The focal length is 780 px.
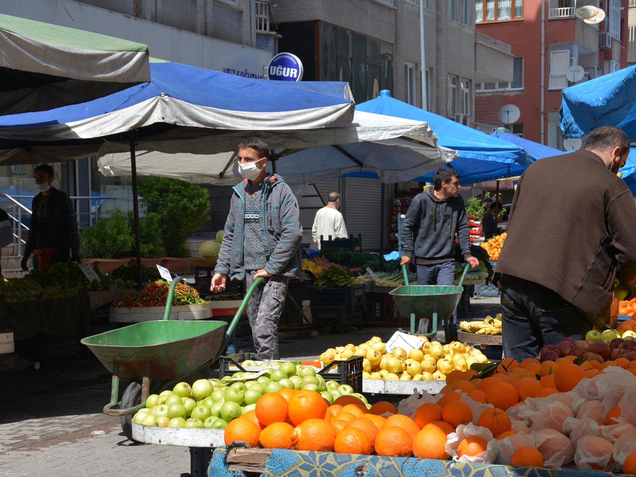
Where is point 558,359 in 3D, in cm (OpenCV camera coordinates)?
(118, 59, 386)

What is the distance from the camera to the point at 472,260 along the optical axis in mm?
8195

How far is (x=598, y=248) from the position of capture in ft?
14.8

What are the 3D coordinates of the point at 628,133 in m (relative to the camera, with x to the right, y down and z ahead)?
(3.09, -1.05, 7.84)

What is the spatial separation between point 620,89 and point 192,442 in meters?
4.91

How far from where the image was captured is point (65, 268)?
325 inches

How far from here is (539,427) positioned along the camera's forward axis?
2.82 meters

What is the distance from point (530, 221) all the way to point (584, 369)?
1329mm

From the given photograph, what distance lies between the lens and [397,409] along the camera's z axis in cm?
329

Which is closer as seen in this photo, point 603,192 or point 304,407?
point 304,407

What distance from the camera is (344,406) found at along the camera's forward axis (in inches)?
128

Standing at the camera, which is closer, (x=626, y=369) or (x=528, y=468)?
(x=528, y=468)

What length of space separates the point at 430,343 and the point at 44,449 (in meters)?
2.82

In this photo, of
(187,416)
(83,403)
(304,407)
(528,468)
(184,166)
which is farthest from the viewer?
(184,166)

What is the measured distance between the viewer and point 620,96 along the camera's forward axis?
669cm

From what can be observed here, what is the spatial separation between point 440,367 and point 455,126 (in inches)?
323

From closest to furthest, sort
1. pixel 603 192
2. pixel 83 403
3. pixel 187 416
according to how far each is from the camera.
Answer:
pixel 187 416 → pixel 603 192 → pixel 83 403

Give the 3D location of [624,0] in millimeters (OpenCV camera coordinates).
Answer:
(20237, -15699, 52099)

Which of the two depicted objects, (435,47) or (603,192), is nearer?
(603,192)

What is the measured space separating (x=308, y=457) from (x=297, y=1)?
21359mm

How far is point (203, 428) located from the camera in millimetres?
3441

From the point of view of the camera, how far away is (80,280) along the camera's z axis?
8.15 metres

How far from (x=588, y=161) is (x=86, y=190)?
14149 mm
